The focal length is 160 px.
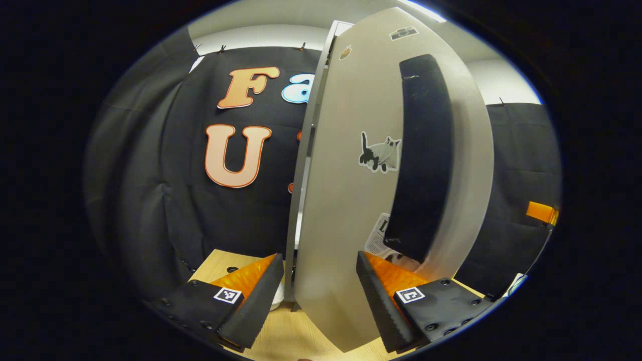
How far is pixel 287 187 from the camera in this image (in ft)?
2.375

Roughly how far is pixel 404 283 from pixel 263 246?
31.56 inches

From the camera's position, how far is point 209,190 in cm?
63.2

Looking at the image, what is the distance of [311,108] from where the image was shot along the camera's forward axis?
0.269 m

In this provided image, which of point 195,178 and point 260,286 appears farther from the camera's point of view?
point 195,178

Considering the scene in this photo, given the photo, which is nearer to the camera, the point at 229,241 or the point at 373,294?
the point at 373,294

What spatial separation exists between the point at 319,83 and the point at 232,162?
552mm

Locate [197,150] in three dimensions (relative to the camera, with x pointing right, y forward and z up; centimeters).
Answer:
(-58.8, 59.8, 17.4)

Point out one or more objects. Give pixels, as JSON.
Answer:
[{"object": "paper sticker", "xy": [378, 235]}, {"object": "cat sticker", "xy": [379, 152]}, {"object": "long black handle", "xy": [423, 156]}, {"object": "black cloth wall", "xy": [175, 200]}]

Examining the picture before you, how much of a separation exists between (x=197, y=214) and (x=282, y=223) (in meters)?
0.460

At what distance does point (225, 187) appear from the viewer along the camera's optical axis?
64.7cm

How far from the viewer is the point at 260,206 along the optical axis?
2.302ft

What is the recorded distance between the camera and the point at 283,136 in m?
0.689

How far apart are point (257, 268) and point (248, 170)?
0.634 m

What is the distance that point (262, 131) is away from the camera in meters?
0.656

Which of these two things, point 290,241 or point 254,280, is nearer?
point 254,280

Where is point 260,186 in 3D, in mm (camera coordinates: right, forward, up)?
(-266, 690, -20)

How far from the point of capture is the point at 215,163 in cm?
61.9
